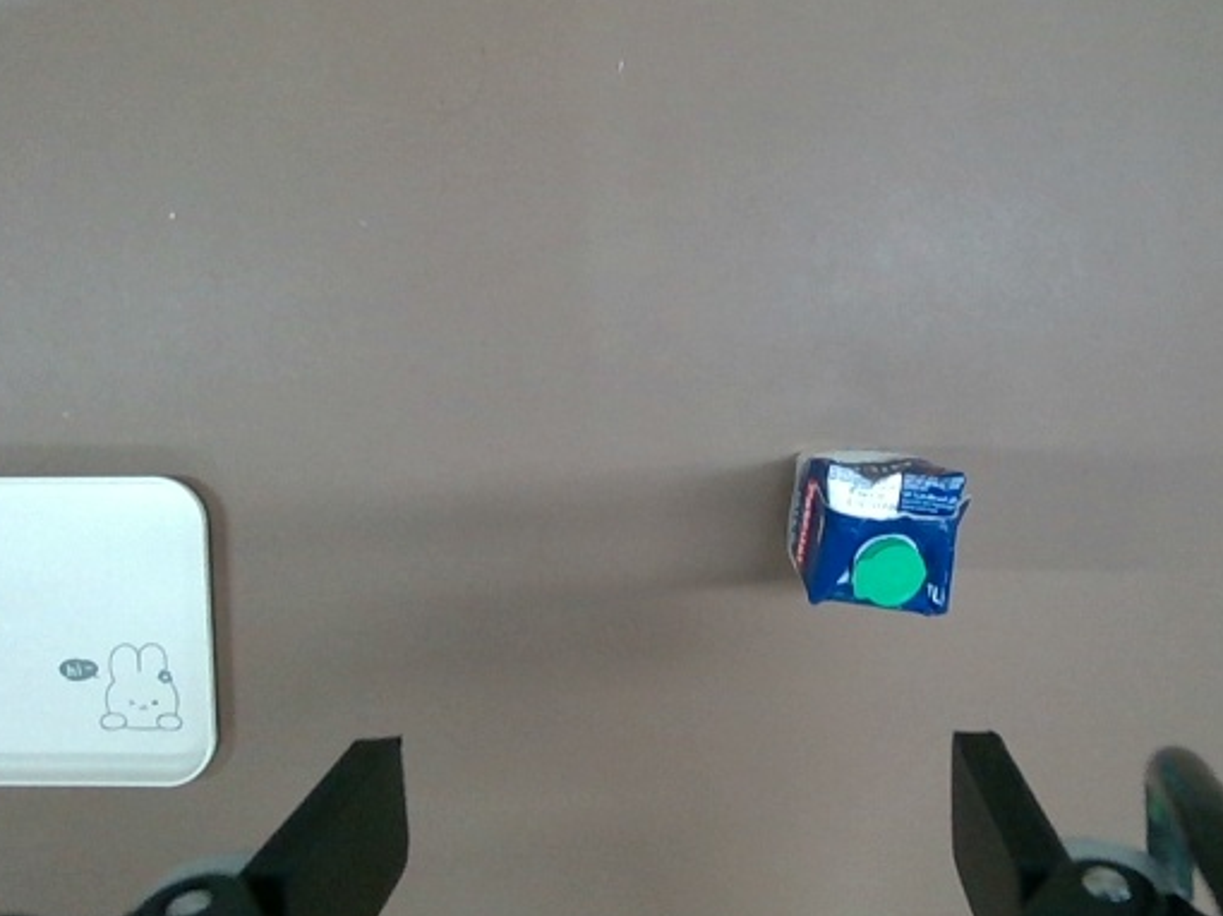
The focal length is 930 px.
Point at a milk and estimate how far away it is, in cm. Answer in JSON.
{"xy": [876, 543], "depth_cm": 42.8}
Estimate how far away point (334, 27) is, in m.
0.622
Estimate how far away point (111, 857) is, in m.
0.669
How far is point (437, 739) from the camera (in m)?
0.652
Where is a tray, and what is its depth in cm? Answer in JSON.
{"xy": [87, 636], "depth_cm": 65.0}
